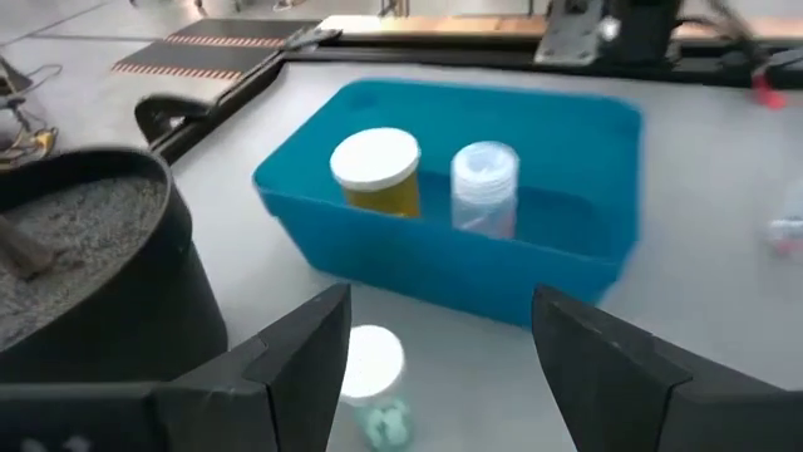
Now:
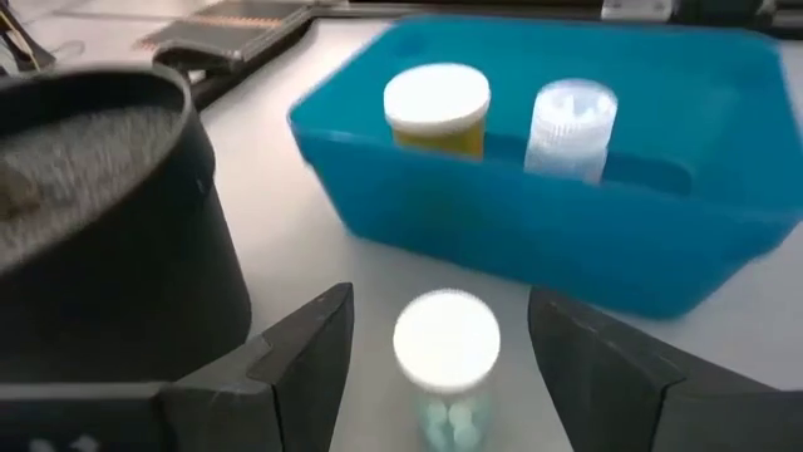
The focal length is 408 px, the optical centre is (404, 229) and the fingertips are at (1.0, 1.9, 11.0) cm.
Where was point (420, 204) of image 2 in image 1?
[365, 247]
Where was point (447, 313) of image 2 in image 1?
[367, 342]
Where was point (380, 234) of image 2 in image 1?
[337, 269]
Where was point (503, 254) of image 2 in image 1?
[431, 285]
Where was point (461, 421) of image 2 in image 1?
[393, 422]
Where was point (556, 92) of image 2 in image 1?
[470, 155]
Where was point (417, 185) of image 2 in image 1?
[360, 233]
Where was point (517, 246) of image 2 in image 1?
[440, 280]
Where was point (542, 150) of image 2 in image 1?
[462, 200]
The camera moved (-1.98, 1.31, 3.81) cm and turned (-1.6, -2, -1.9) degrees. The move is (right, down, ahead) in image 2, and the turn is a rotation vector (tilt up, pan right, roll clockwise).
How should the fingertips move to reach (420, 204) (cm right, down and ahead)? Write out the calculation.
Same point in image 1: (365, 247)
Lens distortion: small
Corrected for the turn = (365, 247) rotated by (1.6, 2, 1.9) degrees = (379, 235)
Parallax in x = 379 − 420 = -41 px
Pixels from centre = 379 − 404 = -25 px
Depth = (focal length × move right − pixels from centre × move ahead) / parallax = (408 × (-1.98) − (-25) × 3.81) / (-41) = (-807.84 − (-95.25)) / (-41) = -712.59 / (-41) = 17.4 cm
Right of the camera = (x − centre x) × depth / focal length = (420 − 404) × 17.4 / 408 = 0.7 cm
Down from the camera = (y − centre y) × depth / focal length = (204 − 229) × 17.4 / 408 = -1.1 cm
From the fingertips = (right, down, depth) − fingertips = (0.7, -1.1, 17.4) − (1.0, 1.9, 11.0) = (-0.3, -3.0, 6.4) cm
Between the fingers? no
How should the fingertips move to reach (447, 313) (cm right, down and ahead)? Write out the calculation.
Same point in image 1: (367, 342)
Lens distortion: small
Corrected for the turn = (367, 342) rotated by (1.6, 2, 1.9) degrees = (378, 329)
Parallax in x = 378 − 447 = -69 px
Pixels from centre = 378 − 404 = -26 px
Depth = (focal length × move right − pixels from centre × move ahead) / parallax = (408 × (-1.98) − (-26) × 3.81) / (-69) = (-807.84 − (-99.06)) / (-69) = -708.78 / (-69) = 10.3 cm
Right of the camera = (x − centre x) × depth / focal length = (447 − 404) × 10.3 / 408 = 1.1 cm
Down from the camera = (y − centre y) × depth / focal length = (313 − 229) × 10.3 / 408 = 2.1 cm
From the fingertips = (right, down, depth) − fingertips = (1.1, 2.1, 10.3) − (1.0, 1.9, 11.0) = (0.1, 0.2, -0.7) cm
Between the fingers? yes
